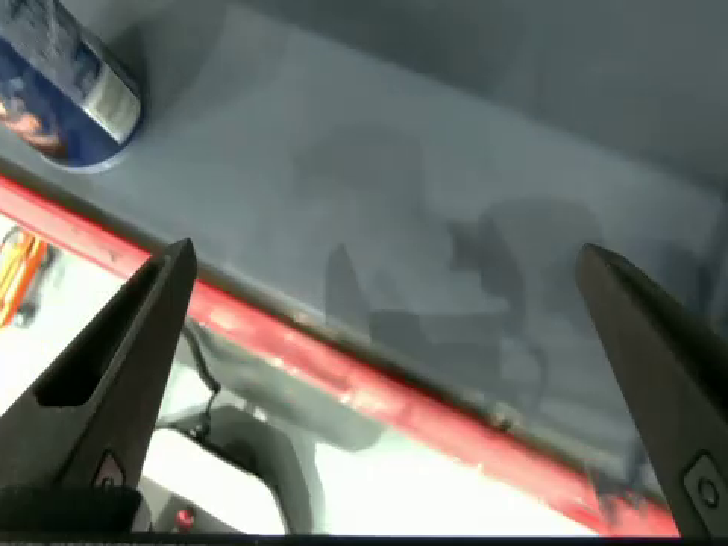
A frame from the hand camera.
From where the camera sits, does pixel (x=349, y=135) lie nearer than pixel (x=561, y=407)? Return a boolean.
false
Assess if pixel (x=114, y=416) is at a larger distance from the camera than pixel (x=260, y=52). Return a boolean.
false
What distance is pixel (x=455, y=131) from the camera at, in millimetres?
About 244 mm.
